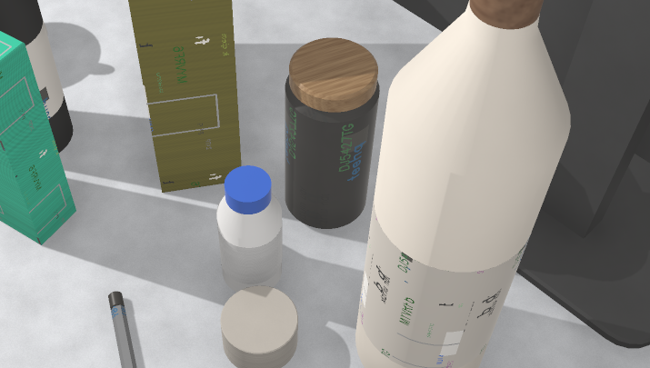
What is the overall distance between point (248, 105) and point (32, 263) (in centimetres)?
22.0

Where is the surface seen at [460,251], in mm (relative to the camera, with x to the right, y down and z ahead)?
(68, 34, 438)

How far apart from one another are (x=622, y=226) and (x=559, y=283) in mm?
76

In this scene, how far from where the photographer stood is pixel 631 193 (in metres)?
0.677

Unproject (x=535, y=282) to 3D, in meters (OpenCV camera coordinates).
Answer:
(0.152, 0.071, 0.627)

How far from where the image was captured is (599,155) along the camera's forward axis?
0.589 m

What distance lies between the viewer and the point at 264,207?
1.822 ft

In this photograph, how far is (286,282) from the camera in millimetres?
626

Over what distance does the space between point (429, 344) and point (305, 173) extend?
15.6 cm

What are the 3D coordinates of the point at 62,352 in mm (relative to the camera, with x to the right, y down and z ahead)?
(-178, 114, 585)

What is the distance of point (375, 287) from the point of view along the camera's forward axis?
51.0 centimetres

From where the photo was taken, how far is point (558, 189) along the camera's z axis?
63.7 centimetres

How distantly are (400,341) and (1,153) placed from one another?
282mm

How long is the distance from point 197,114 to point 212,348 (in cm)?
16.4

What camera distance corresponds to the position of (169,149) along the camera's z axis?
63.5cm

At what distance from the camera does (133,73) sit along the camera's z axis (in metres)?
0.753

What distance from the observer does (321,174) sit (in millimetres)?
600
